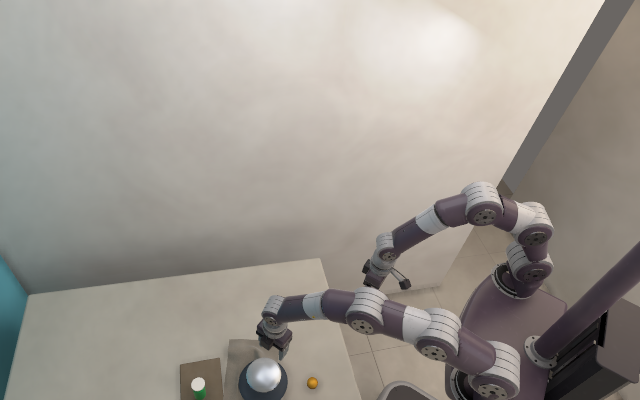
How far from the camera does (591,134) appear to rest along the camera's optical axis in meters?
2.337

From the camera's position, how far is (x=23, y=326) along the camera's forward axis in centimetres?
146.0

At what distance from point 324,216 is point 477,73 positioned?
0.831 metres

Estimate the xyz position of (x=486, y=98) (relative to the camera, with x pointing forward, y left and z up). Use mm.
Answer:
(1621, -621, 379)

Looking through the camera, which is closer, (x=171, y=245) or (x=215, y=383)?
(x=215, y=383)

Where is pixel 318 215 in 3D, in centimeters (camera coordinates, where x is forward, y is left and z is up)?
(188.5, 0.7, -6.7)

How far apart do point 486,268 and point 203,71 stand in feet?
7.339

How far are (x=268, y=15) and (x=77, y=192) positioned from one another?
2.910 ft

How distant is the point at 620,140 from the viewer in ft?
7.145

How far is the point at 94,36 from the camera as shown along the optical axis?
113.2cm

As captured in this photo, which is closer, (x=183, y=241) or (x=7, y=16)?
(x=7, y=16)

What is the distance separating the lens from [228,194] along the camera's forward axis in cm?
166.3

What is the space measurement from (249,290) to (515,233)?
98.4cm

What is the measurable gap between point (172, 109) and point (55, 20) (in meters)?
0.369

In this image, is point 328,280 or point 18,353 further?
point 328,280

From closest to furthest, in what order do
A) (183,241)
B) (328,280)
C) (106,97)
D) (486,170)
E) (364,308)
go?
(364,308), (106,97), (183,241), (486,170), (328,280)

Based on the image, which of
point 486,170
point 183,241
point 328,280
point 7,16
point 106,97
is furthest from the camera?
point 328,280

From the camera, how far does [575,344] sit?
3.488 ft

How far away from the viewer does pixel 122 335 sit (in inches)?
58.26

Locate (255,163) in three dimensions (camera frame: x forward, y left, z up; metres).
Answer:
(1.582, 0.235, 0.133)

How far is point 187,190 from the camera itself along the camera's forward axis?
1598 millimetres

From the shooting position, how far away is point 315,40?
1.288 m

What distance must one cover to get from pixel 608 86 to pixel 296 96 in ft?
5.768
